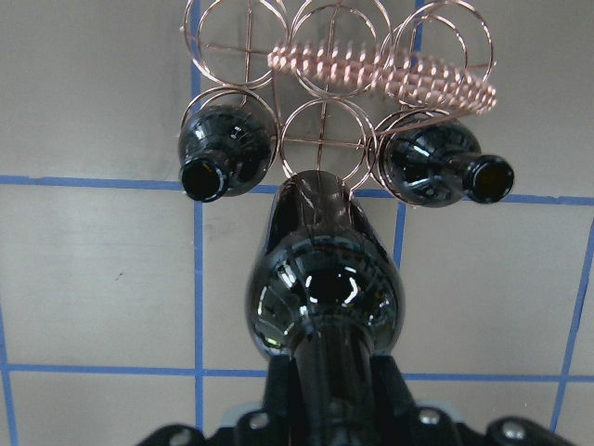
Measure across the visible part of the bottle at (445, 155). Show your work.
Physical size ≈ 6.1 cm
Opposite edges: (443, 123), (449, 204)
Size in pixels = √((449 - 443)² + (204 - 123)²) = 81 px
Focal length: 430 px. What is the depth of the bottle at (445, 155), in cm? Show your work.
Distance = focal length · physical size / size in pixels = 430 · 6.1 / 81 = 32.4 cm
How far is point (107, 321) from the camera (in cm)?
52.8
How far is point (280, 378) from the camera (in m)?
0.138
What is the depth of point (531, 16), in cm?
46.0
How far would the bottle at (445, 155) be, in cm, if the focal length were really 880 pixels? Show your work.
Distance = focal length · physical size / size in pixels = 880 · 6.1 / 81 = 66.3 cm
